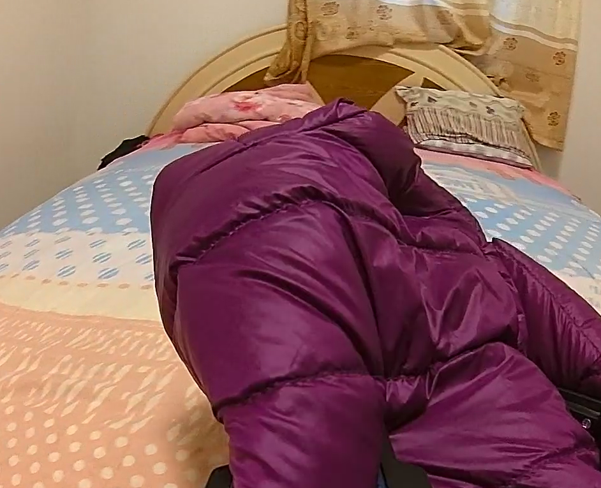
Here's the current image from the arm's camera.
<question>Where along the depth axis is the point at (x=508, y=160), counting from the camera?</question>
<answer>~57.8 in</answer>
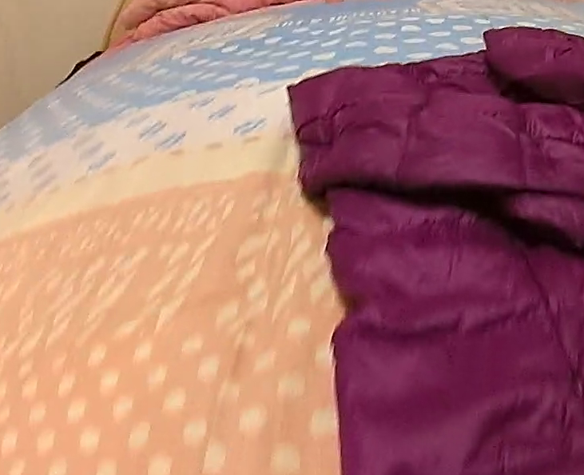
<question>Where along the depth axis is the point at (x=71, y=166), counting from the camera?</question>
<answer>~18.4 in</answer>
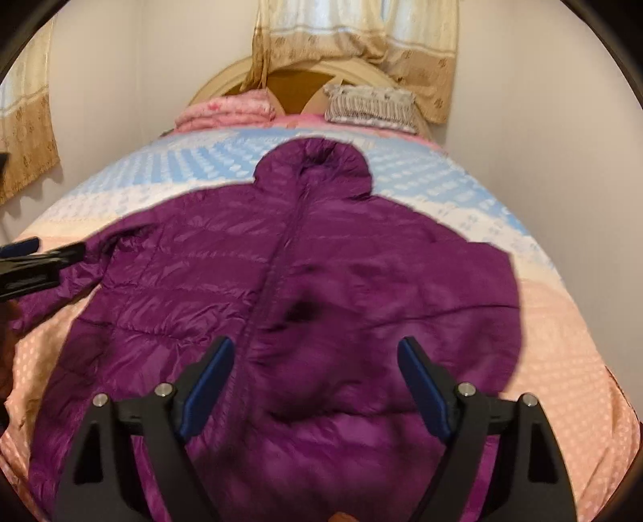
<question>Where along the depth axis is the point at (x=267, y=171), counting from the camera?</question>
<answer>~16.8 in</answer>
